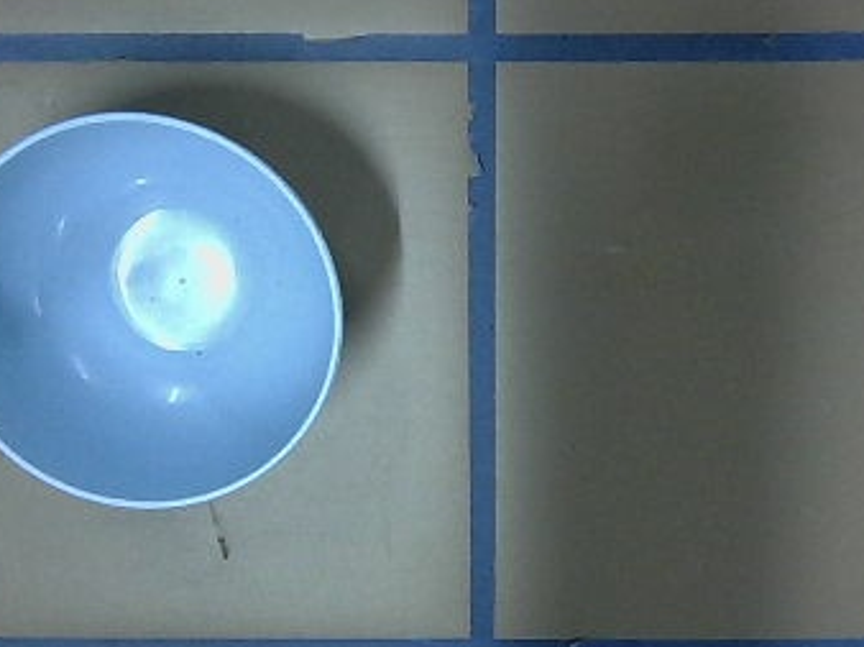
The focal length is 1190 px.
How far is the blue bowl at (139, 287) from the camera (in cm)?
40.7
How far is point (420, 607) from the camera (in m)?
0.475
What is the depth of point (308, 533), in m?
0.469
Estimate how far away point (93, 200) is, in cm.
42.6
